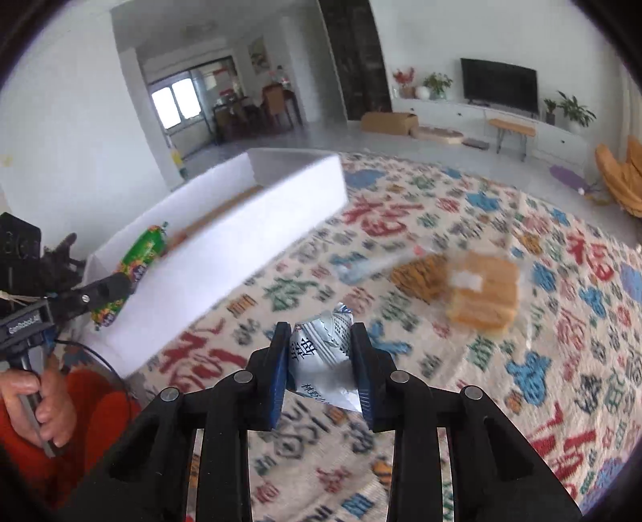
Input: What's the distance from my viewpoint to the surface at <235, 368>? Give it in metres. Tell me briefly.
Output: Roughly 0.25m from the viewpoint.
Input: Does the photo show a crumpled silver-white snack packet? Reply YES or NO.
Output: YES
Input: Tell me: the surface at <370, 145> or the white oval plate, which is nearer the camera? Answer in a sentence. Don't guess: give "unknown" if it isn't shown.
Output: unknown
